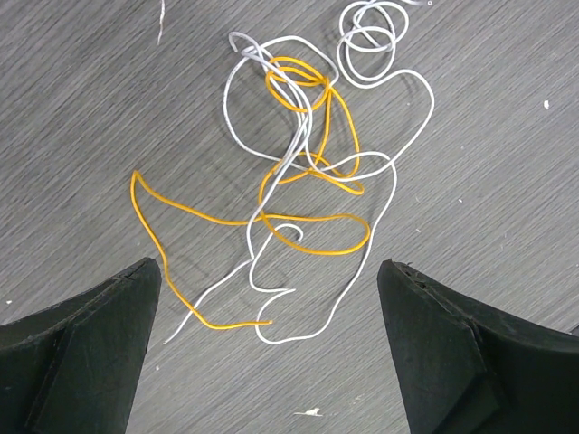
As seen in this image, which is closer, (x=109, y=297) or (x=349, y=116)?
(x=109, y=297)

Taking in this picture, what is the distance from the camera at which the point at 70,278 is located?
0.775ft

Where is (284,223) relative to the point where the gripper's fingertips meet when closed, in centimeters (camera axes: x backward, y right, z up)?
(-10.0, 0.3, 1.4)

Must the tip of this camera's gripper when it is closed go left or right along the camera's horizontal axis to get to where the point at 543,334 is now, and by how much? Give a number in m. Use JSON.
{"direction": "right", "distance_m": 0.055}

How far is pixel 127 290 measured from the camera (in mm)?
113

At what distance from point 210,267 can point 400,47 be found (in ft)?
0.57

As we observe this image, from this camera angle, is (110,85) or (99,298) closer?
(99,298)

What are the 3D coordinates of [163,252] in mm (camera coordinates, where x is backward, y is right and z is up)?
(-238, -77, -22)

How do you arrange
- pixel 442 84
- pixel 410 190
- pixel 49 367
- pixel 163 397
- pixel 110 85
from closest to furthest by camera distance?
1. pixel 49 367
2. pixel 110 85
3. pixel 442 84
4. pixel 410 190
5. pixel 163 397

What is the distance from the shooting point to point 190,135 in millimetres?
221

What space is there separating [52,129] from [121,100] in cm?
4.0

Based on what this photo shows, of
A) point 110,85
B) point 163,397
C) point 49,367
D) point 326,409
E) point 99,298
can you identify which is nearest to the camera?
point 49,367

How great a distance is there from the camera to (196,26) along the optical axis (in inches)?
7.97

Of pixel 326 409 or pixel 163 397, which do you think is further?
pixel 326 409

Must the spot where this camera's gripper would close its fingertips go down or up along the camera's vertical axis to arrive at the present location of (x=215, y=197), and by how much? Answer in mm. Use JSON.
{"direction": "up", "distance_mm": 30}

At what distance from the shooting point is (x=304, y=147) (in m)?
0.23

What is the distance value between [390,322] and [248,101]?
145mm

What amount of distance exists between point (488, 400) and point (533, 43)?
0.24 meters

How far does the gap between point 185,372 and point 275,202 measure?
140 millimetres

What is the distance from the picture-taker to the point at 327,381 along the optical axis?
302 millimetres

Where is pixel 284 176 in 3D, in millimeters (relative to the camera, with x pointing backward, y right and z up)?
(-240, -3, 25)

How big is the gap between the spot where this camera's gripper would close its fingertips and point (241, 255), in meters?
0.11

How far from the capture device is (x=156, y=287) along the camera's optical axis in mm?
142

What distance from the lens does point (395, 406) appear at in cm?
32.5

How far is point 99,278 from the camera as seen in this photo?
240 mm

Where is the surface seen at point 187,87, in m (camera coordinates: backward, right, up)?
(-0.212, -0.056, 0.071)

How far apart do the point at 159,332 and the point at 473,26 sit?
27.4 cm
